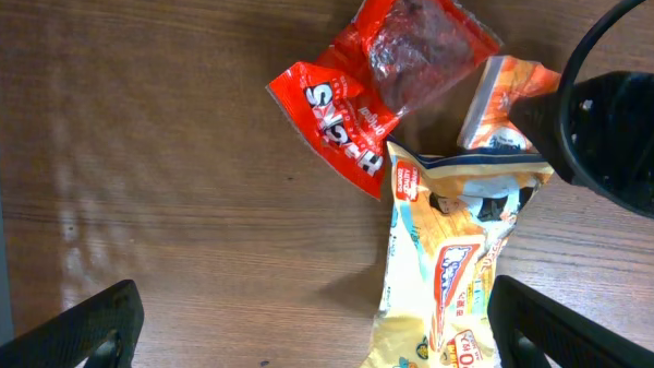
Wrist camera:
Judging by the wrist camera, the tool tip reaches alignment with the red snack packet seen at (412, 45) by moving up.
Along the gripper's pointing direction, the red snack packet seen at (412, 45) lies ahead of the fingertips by 18.5 centimeters.
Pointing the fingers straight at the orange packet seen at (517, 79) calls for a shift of 14.5 centimeters right and 2.1 centimeters up.
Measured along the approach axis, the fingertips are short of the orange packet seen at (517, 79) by 18.9 centimeters.
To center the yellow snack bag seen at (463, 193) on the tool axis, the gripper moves 10.2 centimeters right and 5.0 centimeters down.
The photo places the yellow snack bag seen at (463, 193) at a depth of 24.7 centimeters.
